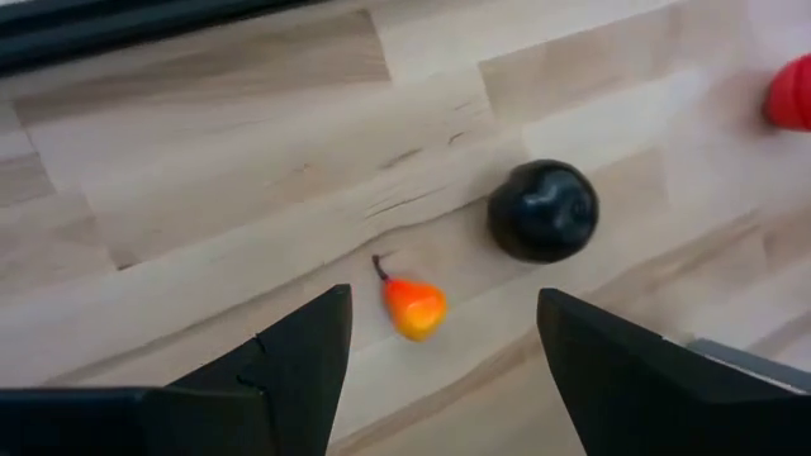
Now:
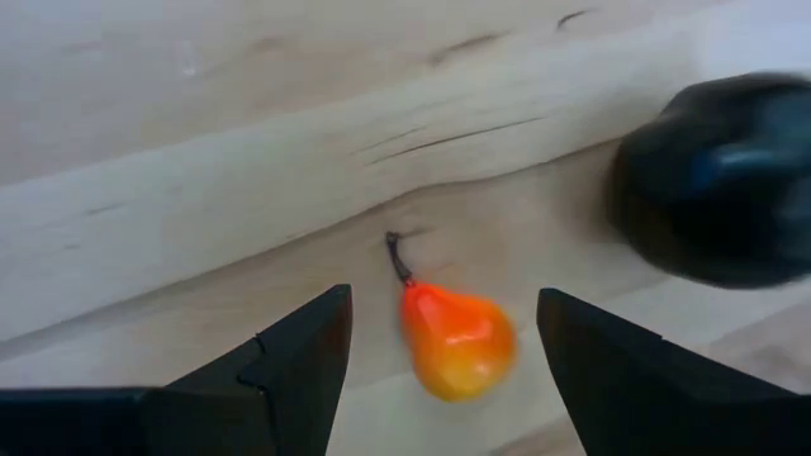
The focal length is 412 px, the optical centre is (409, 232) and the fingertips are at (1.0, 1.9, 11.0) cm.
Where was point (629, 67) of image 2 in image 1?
[490, 158]
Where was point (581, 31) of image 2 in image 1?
[461, 143]
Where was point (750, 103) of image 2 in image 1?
[538, 174]
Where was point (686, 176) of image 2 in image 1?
[513, 210]
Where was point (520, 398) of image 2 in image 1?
[461, 337]
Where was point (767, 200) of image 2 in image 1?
[549, 218]
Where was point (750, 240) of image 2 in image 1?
[549, 237]
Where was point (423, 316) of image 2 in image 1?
[395, 297]
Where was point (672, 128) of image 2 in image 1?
[506, 188]
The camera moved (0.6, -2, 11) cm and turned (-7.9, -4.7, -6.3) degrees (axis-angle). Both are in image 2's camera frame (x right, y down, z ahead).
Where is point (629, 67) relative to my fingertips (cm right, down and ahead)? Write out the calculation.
Same point in image 1: (490, 158)
Lens distortion: small
Without the rotation = (490, 158) rotated by (7.9, 4.7, 6.3) degrees = (541, 107)
Shift in x = 541 - 629 = -88 px
Pixels from centre = 541 - 409 = 132 px
Depth = (focal length · move right - pixels from centre · move ahead) / shift = (412 · 0.6 - 132 · 11) / (-88) = (247.2 - 1452) / (-88) = -1204.8 / (-88) = 13.7 cm
Right of the camera = (x - centre x) · depth / focal length = (629 - 409) · 13.7 / 412 = 7.3 cm
Down from the camera = (y - centre y) · depth / focal length = (67 - 232) · 13.7 / 412 = -5.5 cm
From the fingertips = (right, down, depth) - fingertips = (7.3, -5.5, 13.7) - (1.0, 1.9, 11.0) = (6.3, -7.4, 2.7) cm
Would the fingertips close on that exact spot? no
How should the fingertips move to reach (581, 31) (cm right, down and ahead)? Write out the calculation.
Same point in image 1: (461, 143)
Lens distortion: small
Without the rotation = (461, 143) rotated by (7.9, 4.7, 6.3) degrees = (512, 88)
Shift in x = 512 - 581 = -69 px
Pixels from centre = 512 - 409 = 103 px
Depth = (focal length · move right - pixels from centre · move ahead) / shift = (412 · 0.6 - 103 · 11) / (-69) = (247.2 - 1133) / (-69) = -885.8 / (-69) = 12.8 cm
Right of the camera = (x - centre x) · depth / focal length = (581 - 409) · 12.8 / 412 = 5.3 cm
Down from the camera = (y - centre y) · depth / focal length = (31 - 232) · 12.8 / 412 = -6.2 cm
From the fingertips = (right, down, depth) - fingertips = (5.3, -6.2, 12.8) - (1.0, 1.9, 11.0) = (4.3, -8.1, 1.8) cm
Would the fingertips close on that exact spot? no
